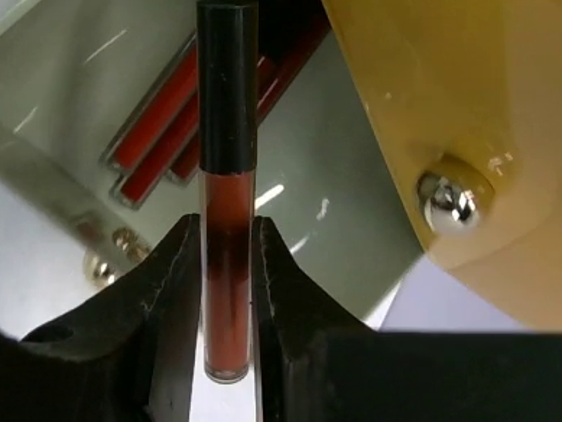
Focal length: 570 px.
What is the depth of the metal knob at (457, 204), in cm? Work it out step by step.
Physical size ≈ 2.1 cm
Edges: (425, 172), (477, 224)
Apparent size = sqrt((477 - 425)^2 + (224 - 172)^2) = 74 px
Distance from the camera = focal length * physical size / apparent size = 570 * 2.1 / 74 = 16.2 cm
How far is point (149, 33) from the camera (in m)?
0.225
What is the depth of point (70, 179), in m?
0.220
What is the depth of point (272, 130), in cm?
27.2
